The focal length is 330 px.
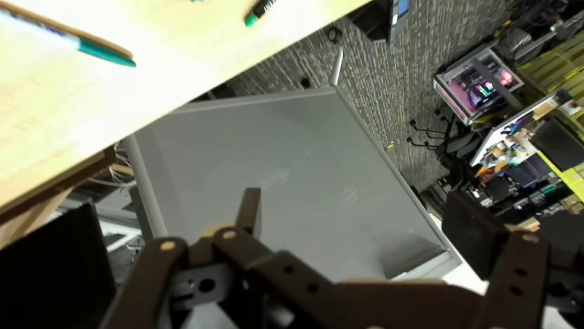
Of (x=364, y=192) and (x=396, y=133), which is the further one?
(x=396, y=133)

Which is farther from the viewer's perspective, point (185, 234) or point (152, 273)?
point (185, 234)

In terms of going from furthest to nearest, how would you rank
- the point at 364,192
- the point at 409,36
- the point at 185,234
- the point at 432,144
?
the point at 432,144
the point at 409,36
the point at 364,192
the point at 185,234

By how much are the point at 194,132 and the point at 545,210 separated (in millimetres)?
5948

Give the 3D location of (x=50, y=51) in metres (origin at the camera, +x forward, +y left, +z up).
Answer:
(0.276, 0.199, 0.093)

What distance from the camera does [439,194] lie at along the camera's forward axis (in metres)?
6.112

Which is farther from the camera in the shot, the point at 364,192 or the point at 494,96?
the point at 494,96

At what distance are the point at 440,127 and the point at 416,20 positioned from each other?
81.91 inches

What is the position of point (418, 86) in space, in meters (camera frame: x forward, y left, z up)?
(2.932, -1.104, 0.687)

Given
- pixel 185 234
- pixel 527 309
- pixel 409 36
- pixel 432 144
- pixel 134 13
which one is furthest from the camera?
pixel 432 144

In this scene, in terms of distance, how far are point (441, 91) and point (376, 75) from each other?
0.872 meters

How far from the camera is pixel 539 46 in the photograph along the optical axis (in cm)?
294.3

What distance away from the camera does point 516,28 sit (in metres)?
2.877

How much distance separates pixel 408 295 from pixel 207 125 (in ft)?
5.002

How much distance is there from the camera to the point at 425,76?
2845mm

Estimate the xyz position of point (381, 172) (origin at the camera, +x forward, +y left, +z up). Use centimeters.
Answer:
(163.9, -43.6, -3.9)

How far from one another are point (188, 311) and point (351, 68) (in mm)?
2270

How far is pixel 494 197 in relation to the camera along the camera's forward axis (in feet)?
17.722

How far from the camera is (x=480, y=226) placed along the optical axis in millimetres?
130

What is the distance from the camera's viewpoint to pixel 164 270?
3.71 inches

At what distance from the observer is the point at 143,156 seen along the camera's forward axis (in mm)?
1346

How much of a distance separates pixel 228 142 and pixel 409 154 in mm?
3387

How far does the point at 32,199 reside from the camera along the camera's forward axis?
159.6 cm
